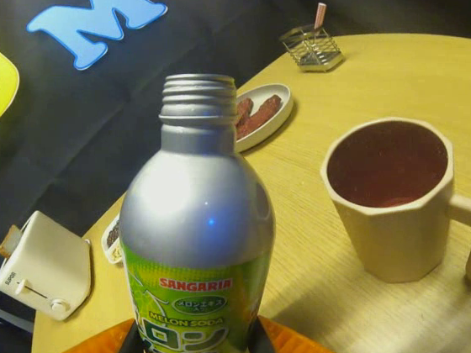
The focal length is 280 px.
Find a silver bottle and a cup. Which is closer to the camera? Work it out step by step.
Silver bottle: pixel (198, 219), depth ≈ 8.4 cm
Cup: pixel (388, 160), depth ≈ 15.3 cm
Comparison: 8.4 < 15.3
Closer to the camera: silver bottle
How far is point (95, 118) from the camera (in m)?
0.660
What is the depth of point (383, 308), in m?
0.155
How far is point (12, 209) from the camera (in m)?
0.655
